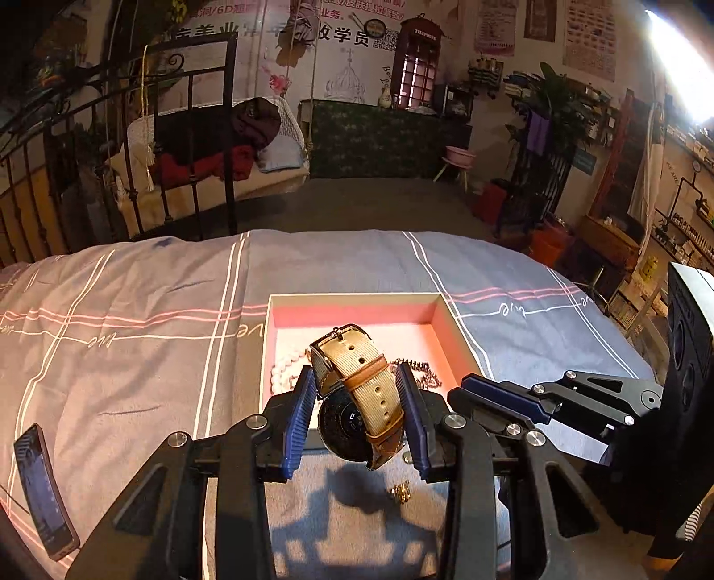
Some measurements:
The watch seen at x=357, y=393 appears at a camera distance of 8.8 cm.
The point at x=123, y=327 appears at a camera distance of 27.8 cm.
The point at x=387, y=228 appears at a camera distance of 168.5 cm.
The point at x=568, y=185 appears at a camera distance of 186.6 cm.
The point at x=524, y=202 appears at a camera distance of 187.5 cm.
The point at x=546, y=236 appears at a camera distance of 181.2 cm.
